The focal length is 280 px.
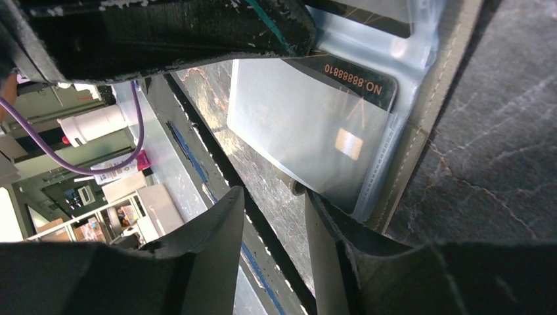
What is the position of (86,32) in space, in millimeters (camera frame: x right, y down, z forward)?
(-53, -35, 78)

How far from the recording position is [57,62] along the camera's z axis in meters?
0.07

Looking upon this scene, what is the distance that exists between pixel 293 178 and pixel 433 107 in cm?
8.4

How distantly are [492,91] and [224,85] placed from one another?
15.8 cm

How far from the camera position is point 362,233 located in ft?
0.28

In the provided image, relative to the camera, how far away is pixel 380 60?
8.9cm

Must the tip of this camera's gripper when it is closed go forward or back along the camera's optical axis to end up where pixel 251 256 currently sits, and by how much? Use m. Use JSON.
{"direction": "forward", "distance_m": 0.150}

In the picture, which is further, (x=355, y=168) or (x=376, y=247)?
(x=355, y=168)

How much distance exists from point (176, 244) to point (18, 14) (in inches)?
2.50

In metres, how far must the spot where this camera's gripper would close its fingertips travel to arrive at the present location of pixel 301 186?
0.01

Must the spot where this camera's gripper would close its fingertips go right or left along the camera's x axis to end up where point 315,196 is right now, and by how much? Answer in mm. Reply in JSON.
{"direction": "right", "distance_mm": 18}

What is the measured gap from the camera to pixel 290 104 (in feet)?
0.44

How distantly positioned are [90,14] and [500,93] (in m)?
0.11

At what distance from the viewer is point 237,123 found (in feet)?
0.59

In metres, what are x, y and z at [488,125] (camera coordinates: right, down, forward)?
(0.055, -0.009, 0.073)

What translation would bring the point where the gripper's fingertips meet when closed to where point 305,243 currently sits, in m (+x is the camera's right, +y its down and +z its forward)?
(0.020, 0.039, 0.038)

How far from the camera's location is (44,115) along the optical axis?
3484 mm

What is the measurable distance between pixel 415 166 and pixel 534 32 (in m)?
0.05

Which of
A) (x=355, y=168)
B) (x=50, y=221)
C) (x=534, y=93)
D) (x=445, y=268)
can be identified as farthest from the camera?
(x=50, y=221)

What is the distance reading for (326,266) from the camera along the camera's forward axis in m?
0.09

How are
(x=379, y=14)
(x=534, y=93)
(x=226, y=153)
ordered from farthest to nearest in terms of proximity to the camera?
(x=226, y=153), (x=379, y=14), (x=534, y=93)

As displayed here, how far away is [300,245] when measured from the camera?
0.19 m

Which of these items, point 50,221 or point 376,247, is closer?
point 376,247

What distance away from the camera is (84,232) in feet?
10.56

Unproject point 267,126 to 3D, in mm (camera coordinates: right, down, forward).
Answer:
(-5, -18, 155)

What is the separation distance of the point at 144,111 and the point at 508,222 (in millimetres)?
522
